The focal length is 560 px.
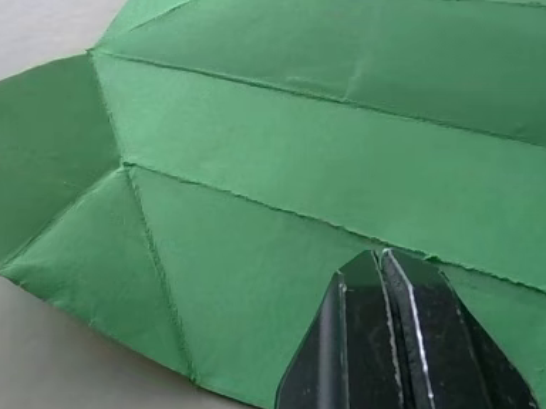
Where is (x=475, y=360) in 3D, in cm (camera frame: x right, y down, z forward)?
(2.4, 1.8, 6.3)

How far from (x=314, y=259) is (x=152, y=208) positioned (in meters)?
0.037

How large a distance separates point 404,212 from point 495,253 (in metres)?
0.019

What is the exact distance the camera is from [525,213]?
0.335ft

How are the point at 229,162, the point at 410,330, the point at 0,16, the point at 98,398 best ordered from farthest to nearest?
1. the point at 0,16
2. the point at 229,162
3. the point at 98,398
4. the point at 410,330

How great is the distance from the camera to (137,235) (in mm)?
117

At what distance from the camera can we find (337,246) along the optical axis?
4.23 inches

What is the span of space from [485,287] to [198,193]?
0.062 meters

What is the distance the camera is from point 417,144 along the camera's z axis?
11.8cm

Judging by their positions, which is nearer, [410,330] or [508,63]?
[410,330]

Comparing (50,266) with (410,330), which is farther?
(50,266)

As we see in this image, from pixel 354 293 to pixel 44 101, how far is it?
3.69 inches

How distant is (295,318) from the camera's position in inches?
3.90

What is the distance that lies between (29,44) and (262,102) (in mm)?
74

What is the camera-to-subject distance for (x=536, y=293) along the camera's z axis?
92 mm

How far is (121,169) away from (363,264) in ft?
0.206

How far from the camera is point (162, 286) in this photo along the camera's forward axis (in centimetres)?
10.8

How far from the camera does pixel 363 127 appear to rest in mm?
123

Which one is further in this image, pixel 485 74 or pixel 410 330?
pixel 485 74

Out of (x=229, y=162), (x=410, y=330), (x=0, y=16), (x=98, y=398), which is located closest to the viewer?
(x=410, y=330)

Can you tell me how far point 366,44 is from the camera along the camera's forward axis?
13.4cm

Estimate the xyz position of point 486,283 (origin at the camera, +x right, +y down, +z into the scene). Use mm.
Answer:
(38, 14, 96)

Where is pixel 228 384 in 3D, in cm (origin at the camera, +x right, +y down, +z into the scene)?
(-0.7, 3.1, 9.5)
